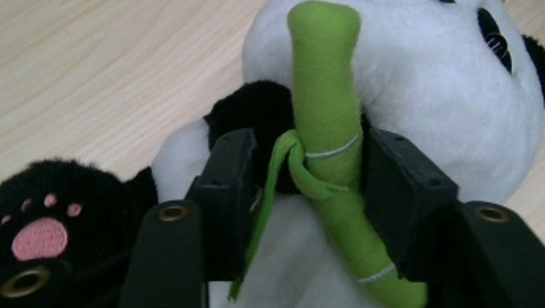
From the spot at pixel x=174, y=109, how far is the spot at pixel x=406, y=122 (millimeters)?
About 166 mm.
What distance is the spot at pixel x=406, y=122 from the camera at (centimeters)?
10.7 cm from the camera.
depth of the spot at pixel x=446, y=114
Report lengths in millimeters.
102 mm or so.
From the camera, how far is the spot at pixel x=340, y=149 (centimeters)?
I'd say 9.8 cm.
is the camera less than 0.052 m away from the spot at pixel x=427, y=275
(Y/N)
N.
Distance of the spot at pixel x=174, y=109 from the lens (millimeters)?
Somewhere near 231 mm.
